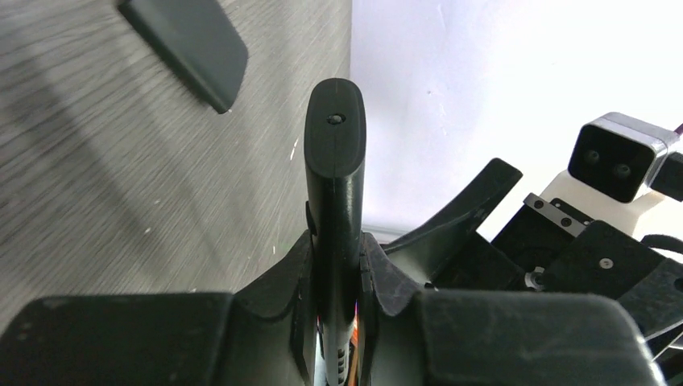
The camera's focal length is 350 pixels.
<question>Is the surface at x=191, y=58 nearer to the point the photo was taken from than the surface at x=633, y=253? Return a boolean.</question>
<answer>true</answer>
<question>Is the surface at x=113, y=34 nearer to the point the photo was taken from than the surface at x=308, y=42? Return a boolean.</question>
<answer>true</answer>
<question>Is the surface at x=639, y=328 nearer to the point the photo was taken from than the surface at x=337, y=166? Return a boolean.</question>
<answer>false</answer>
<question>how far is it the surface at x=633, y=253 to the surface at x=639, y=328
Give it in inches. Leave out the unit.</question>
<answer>1.8</answer>
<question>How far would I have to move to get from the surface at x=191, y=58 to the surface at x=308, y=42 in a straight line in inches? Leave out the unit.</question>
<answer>7.5</answer>
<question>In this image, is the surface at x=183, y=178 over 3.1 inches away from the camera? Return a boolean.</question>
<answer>true</answer>
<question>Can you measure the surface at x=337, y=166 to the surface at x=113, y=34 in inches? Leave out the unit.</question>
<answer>3.4</answer>
